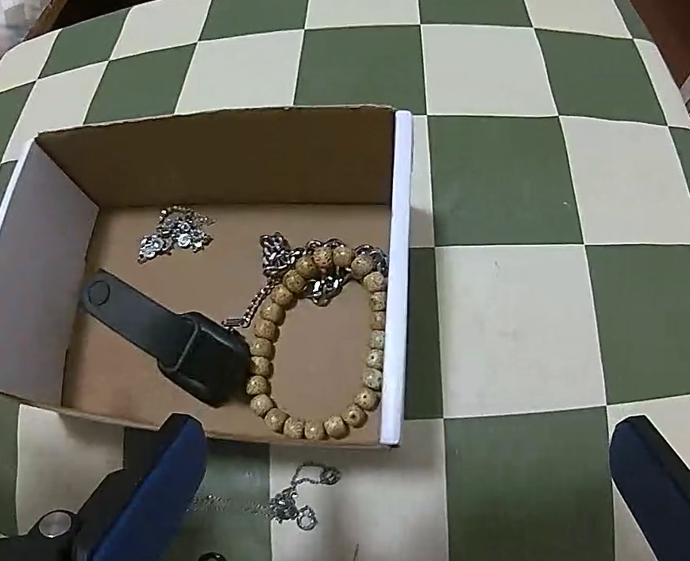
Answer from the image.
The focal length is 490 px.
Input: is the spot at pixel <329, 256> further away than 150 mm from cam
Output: Yes.
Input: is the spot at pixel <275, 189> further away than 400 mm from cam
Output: No.
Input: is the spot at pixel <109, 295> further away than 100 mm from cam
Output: Yes.
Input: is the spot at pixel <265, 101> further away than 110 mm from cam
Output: Yes.
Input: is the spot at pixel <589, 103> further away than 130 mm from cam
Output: Yes.
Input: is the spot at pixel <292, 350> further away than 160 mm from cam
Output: Yes.
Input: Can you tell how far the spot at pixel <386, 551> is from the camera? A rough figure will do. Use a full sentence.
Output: The photo places the spot at pixel <386, 551> at a depth of 185 mm.
